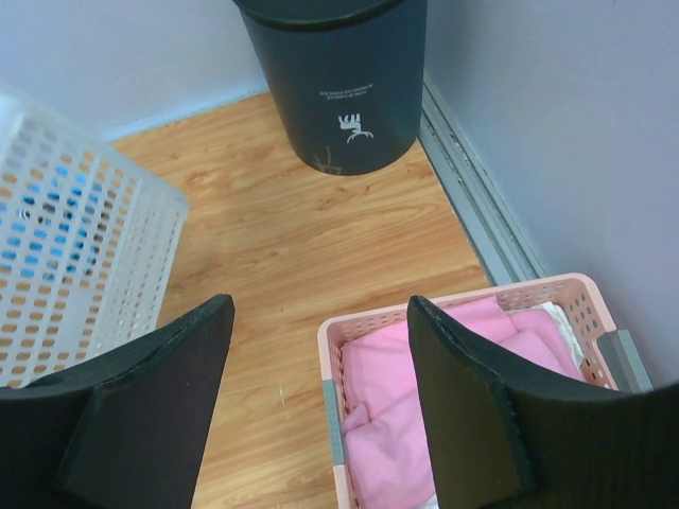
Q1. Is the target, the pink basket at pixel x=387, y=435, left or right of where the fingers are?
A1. right

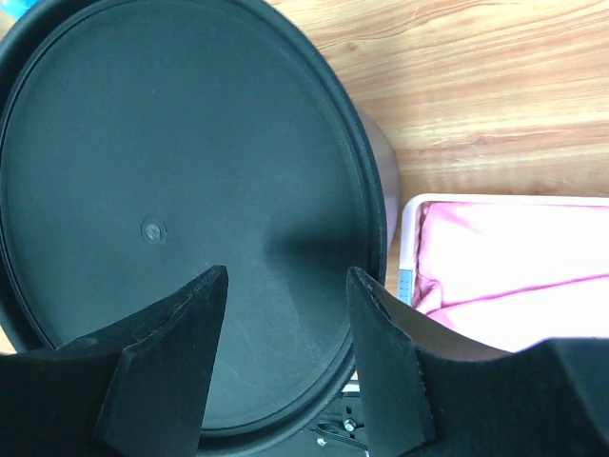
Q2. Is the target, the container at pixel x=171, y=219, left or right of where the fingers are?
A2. left

